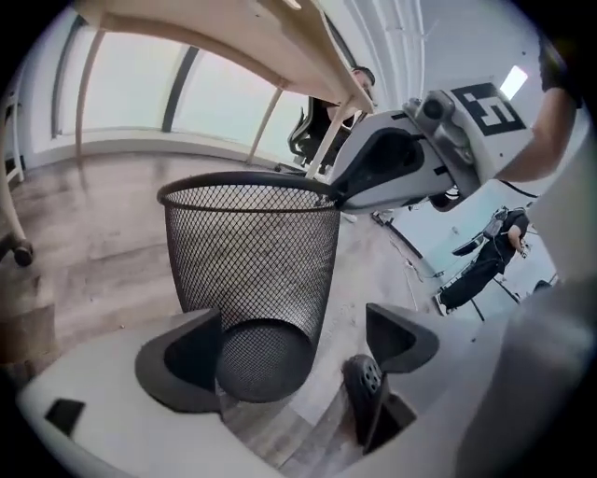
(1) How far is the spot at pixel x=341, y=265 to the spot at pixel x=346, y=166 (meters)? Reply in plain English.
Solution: Around 0.657 m, point to point.
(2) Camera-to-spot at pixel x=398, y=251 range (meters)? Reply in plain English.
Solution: That's 1.655 m.
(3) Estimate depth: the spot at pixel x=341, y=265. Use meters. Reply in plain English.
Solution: I'd say 0.700 m.
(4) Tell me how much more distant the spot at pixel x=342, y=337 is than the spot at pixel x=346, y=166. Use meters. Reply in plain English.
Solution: The spot at pixel x=342, y=337 sits 0.287 m further back.
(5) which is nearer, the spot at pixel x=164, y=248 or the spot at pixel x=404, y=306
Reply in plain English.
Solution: That would be the spot at pixel x=164, y=248.
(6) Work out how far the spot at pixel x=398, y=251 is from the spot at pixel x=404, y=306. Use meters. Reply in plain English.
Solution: Looks like 1.198 m.
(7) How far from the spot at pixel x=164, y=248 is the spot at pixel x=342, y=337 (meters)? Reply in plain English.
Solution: Best guess: 0.603 m.
